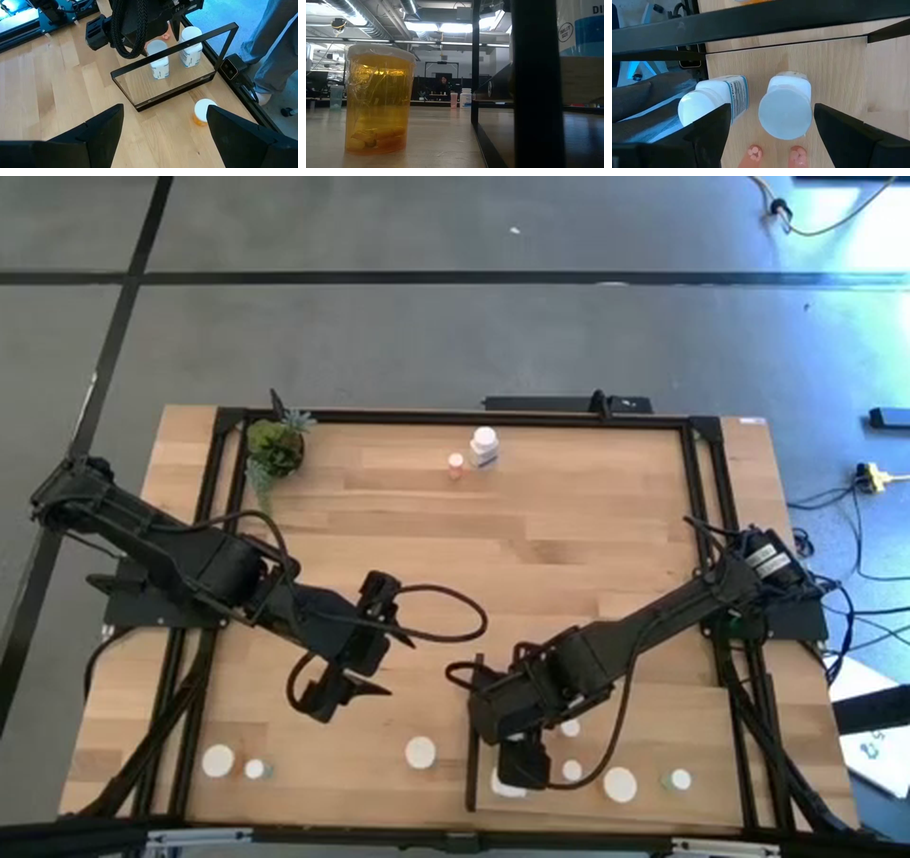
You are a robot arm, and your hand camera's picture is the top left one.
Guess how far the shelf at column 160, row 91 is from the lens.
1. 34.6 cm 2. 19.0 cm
1
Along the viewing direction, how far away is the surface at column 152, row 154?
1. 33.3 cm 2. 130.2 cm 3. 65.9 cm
1
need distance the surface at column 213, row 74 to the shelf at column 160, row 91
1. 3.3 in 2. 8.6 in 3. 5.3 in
3
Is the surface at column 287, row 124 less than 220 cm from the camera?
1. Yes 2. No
1
